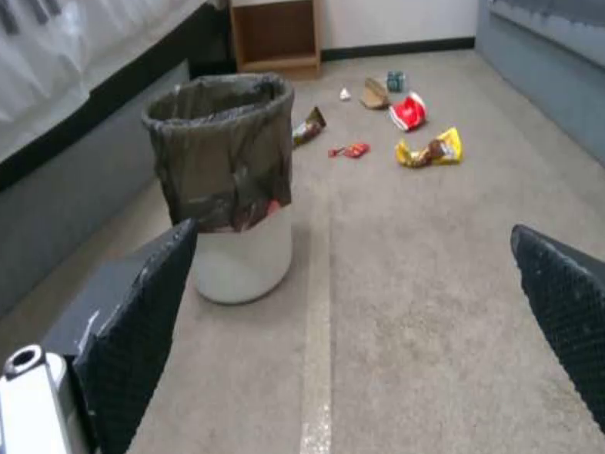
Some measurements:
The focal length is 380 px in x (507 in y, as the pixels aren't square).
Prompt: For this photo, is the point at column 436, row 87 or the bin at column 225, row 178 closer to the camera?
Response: bin at column 225, row 178

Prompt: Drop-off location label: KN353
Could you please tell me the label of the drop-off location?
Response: KN353

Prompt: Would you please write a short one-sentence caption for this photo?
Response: A white bin lined with a dark bag stands on a pale floor, with wrappers and other litter scattered beyond it.

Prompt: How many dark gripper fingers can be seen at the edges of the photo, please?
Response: Two fingers

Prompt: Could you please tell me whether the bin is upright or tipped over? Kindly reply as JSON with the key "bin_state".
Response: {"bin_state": "upright"}

